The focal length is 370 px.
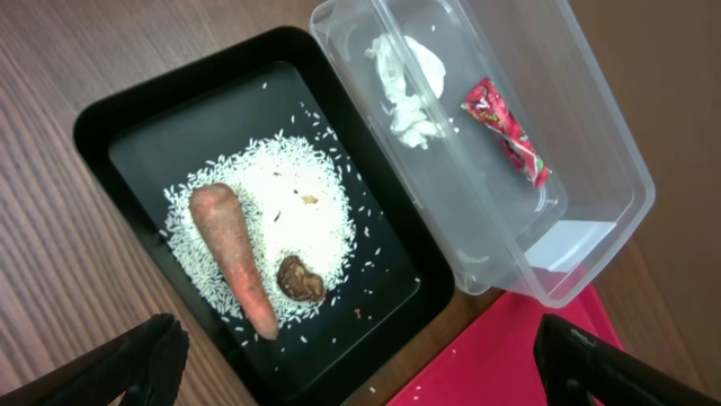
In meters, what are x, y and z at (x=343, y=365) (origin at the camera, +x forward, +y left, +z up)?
(0.308, 0.016, -0.137)

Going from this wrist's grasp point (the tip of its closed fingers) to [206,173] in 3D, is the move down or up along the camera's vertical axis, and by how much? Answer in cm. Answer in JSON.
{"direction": "up", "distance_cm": 5.8}

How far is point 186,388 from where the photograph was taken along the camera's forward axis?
26.9 centimetres

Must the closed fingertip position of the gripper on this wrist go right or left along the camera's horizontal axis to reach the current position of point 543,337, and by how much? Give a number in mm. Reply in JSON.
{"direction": "right", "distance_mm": 47}

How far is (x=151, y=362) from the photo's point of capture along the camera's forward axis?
8.1cm

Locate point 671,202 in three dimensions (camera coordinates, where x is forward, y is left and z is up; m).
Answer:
(0.533, -0.458, 0.002)

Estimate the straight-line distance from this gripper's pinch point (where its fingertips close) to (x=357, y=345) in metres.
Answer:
0.24

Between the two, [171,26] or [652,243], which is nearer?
[171,26]

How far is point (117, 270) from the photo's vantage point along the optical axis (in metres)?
0.26

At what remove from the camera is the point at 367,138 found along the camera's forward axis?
1.020ft

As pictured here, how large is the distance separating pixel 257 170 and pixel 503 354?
311 mm

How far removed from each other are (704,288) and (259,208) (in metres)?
0.66

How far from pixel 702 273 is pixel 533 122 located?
1.333 feet

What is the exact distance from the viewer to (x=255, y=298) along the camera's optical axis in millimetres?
273

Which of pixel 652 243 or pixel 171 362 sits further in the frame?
pixel 652 243

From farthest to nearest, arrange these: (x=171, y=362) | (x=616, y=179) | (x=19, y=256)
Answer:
(x=616, y=179) → (x=19, y=256) → (x=171, y=362)

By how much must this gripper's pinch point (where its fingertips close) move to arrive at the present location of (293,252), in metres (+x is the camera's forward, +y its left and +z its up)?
(0.211, 0.056, -0.006)

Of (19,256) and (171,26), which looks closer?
(19,256)

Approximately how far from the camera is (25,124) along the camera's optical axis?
0.814 feet

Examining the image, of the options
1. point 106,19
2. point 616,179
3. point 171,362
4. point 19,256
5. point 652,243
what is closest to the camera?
point 171,362

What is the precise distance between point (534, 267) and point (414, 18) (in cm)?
27.5

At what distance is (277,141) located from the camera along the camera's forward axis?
0.31m

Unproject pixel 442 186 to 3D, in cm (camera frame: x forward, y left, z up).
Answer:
(32.4, -7.1, 1.5)

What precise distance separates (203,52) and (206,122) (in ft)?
0.20

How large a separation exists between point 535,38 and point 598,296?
0.32 metres

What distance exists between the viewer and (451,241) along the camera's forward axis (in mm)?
359

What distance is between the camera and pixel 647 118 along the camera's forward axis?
531 millimetres
